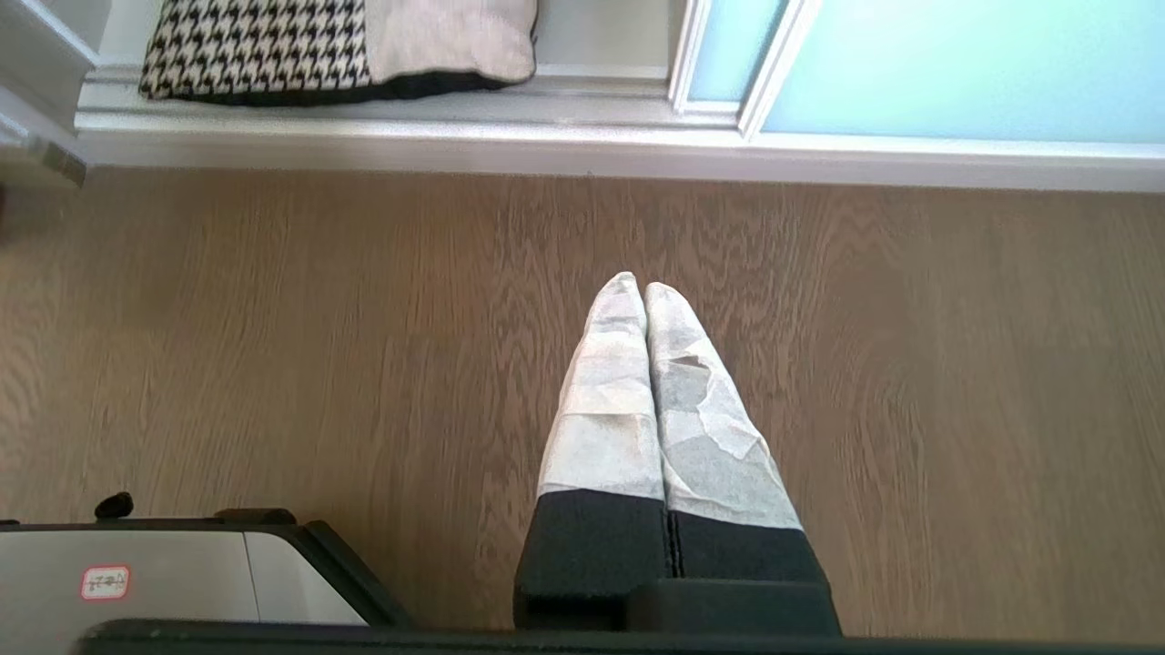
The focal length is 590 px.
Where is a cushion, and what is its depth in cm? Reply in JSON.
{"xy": [347, 45], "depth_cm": 60.3}
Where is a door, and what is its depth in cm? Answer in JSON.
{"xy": [957, 63], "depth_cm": 56.5}
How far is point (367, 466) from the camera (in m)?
0.67
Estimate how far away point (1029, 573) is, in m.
0.65
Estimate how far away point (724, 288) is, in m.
0.73
